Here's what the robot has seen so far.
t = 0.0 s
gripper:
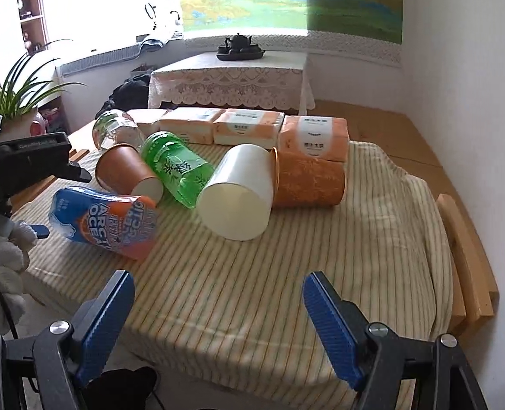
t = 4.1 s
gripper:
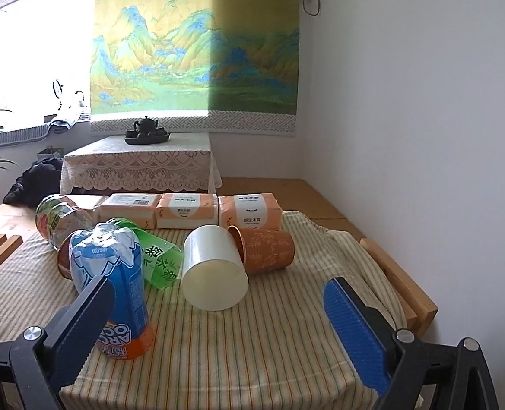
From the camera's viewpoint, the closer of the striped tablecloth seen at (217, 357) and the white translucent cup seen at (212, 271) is the striped tablecloth.
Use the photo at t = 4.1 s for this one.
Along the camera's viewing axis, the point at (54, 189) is 1.178 meters out.
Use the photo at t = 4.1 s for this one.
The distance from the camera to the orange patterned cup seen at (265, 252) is 0.345 meters.
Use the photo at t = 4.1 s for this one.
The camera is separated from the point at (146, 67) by 1.513 meters.
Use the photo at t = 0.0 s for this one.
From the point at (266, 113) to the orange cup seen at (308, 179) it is 0.221 meters.
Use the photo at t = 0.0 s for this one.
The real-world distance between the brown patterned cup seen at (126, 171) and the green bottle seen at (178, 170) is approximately 0.065 meters.
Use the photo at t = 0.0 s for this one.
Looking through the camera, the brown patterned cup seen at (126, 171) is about 0.294 meters away.
